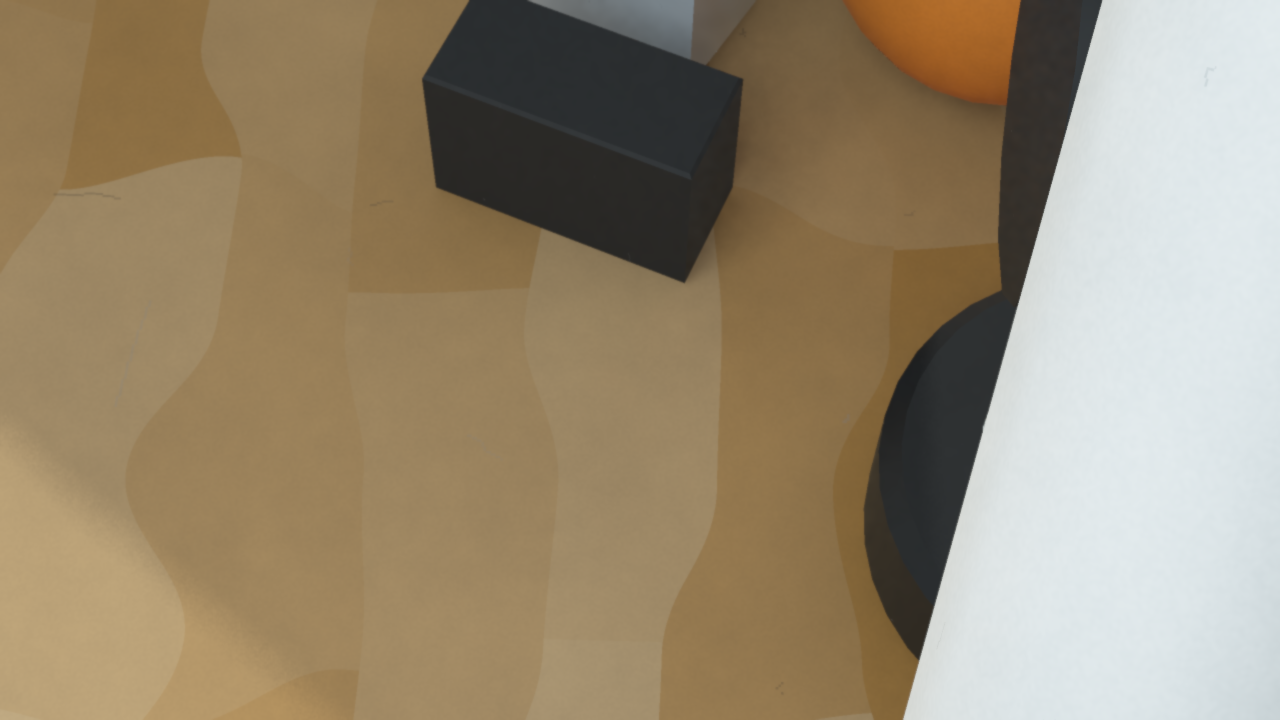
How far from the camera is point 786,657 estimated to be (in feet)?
1.383

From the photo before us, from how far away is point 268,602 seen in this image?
42.6 cm

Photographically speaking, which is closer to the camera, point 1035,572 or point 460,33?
point 1035,572

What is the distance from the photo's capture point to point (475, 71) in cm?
43.7

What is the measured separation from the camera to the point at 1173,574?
198mm

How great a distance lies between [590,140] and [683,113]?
2.0cm

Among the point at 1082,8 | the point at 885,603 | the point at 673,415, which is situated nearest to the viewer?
the point at 1082,8

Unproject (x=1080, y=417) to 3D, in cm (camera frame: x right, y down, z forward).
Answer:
(4.3, 0.6, 20.4)

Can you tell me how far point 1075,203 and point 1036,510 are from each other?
0.031 metres

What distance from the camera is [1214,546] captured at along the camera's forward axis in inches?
7.72

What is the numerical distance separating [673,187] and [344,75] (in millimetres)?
100

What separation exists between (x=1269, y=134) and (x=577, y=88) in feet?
0.842

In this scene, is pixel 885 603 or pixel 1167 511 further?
pixel 885 603

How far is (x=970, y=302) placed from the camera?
1.514 ft

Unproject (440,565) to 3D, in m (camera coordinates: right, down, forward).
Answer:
(-0.041, 0.042, 0.430)

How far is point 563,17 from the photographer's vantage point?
444 mm

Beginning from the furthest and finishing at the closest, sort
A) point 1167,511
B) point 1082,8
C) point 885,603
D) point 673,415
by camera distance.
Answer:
point 673,415, point 885,603, point 1082,8, point 1167,511

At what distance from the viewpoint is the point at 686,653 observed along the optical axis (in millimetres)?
422

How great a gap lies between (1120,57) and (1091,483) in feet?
0.137

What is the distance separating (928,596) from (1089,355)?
19.6 cm

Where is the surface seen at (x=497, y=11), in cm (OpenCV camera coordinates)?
(-3.0, -7.4, 44.4)

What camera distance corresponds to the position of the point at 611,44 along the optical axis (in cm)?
44.0
